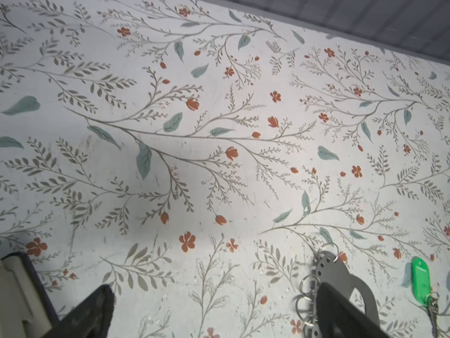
**Pushing it away from the image centre, which direction does the green tag at (422, 287) go: left or right?
(A) right
(B) left**
A

**Moving the silver key at (432, 306) which way, left or right, would make it less off-centre in the picture?
(A) left
(B) right**
A

**If the green tag at (422, 287) were pushed directly toward the centre of the photo, which way would it move in the image, right or left?
(A) right
(B) left**
B

**If the silver key at (432, 306) swapped spots with whatever lies at the centre of the frame, would the silver key at (432, 306) head left or right?
(A) right
(B) left**
B

